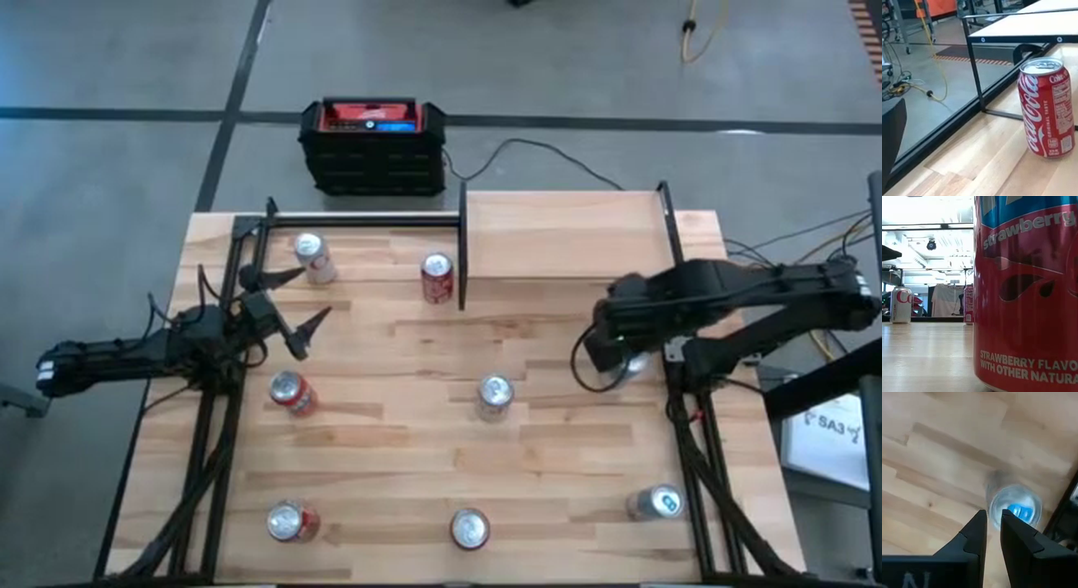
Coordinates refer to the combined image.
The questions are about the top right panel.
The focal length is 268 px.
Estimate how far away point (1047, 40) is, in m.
0.37
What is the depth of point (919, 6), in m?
5.13
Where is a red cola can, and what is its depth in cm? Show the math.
Position in the image: (1046, 108)
Edge pixels: (1041, 56), (1051, 157)
Apparent size = √((1051 - 1041)² + (157 - 56)²) = 101 px
Physical size ≈ 13.0 cm
Distance from the camera = focal length × physical size / apparent size = 268 × 13.0 / 101 = 34.5 cm
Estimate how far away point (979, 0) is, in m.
5.24
